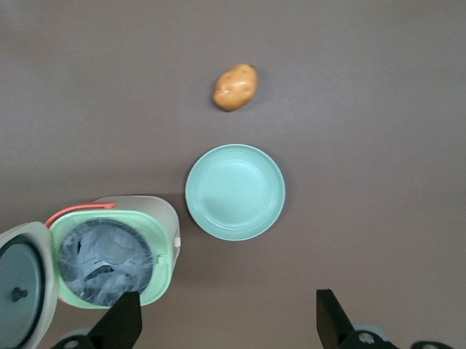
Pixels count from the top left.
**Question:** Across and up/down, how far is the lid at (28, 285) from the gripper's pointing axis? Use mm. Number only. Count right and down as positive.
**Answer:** -293, 114

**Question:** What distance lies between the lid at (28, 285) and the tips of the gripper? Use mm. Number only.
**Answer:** 390

